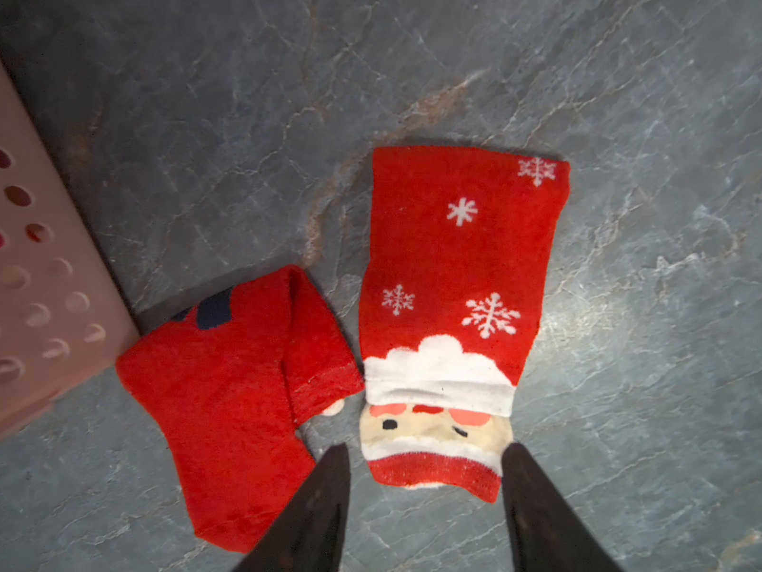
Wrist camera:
1. If we keep only the pixel columns to the right of the snowflake sock seen at x=467, y=207's center, is the red sock seen at x=248, y=364's center kept?
No.
2. If a bug swapped left and right in a detector, which object would it wrongly call the right one, the snowflake sock seen at x=467, y=207 or the red sock seen at x=248, y=364?
The red sock.
